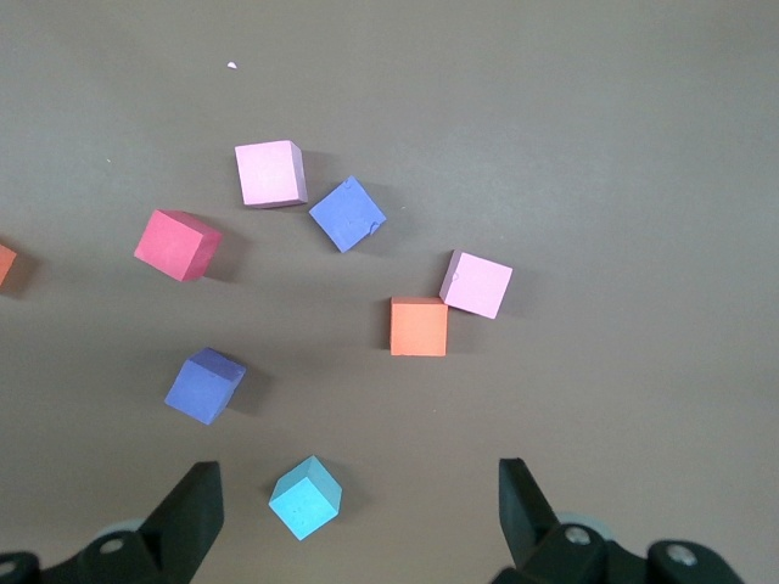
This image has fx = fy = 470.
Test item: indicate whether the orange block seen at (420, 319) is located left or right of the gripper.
right
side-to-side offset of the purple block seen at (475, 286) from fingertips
10.5 cm right
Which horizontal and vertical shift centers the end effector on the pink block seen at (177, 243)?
22.1 cm left and 7.3 cm up
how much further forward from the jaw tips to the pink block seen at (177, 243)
36.2 cm
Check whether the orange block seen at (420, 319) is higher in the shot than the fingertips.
yes
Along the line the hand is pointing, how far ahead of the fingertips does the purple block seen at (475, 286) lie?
35.9 cm
